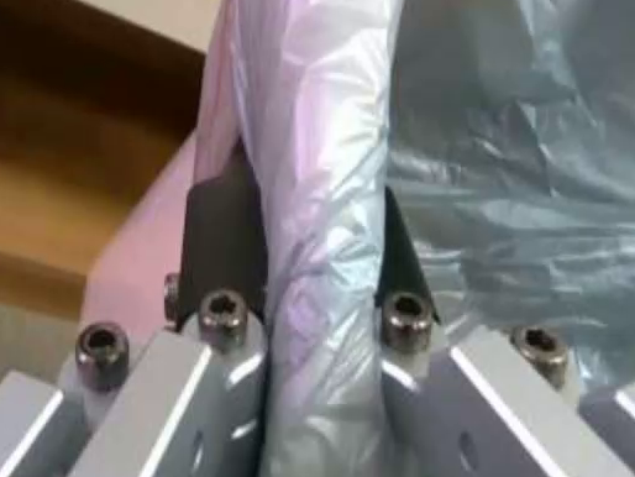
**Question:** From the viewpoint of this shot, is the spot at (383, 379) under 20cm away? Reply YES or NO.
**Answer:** YES.

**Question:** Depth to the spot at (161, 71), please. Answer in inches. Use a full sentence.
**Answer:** The camera is separated from the spot at (161, 71) by 30in.

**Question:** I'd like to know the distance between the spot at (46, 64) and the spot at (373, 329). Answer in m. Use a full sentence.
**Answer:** A string stretched from the spot at (46, 64) to the spot at (373, 329) would measure 0.67m.

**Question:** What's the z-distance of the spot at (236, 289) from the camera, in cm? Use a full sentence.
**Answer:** Along the camera's viewing axis, the spot at (236, 289) is 10cm out.

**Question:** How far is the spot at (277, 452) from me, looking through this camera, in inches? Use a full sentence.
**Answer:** Seen from the camera, the spot at (277, 452) lies at a depth of 4in.

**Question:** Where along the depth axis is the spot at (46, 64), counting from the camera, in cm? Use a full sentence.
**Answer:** Measured from the camera, the spot at (46, 64) is 66cm away.

